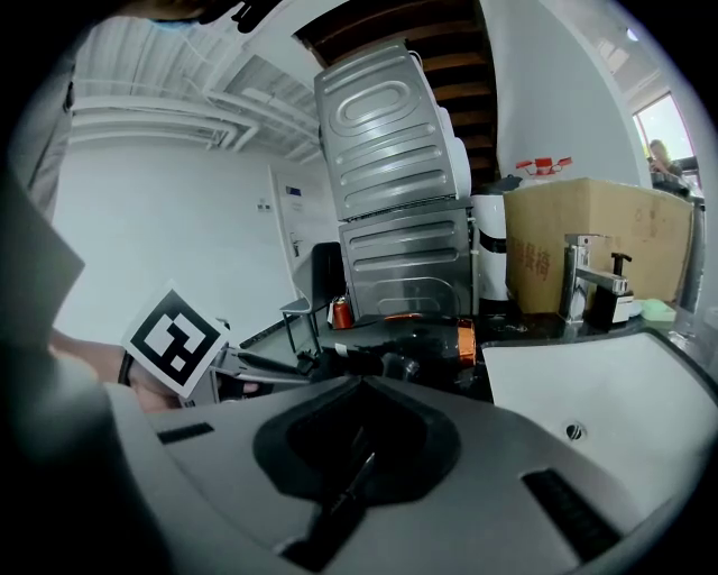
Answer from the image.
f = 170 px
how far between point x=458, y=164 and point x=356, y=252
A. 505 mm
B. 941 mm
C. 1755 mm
A. 505 mm

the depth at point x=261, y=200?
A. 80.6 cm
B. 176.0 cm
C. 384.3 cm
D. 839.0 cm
B. 176.0 cm

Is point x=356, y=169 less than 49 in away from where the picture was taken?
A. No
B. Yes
B. Yes

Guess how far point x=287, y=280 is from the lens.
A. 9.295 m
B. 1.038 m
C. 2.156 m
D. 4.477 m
C. 2.156 m

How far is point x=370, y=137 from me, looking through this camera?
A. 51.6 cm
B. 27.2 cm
A. 51.6 cm

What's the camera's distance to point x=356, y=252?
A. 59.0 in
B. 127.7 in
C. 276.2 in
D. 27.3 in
D. 27.3 in

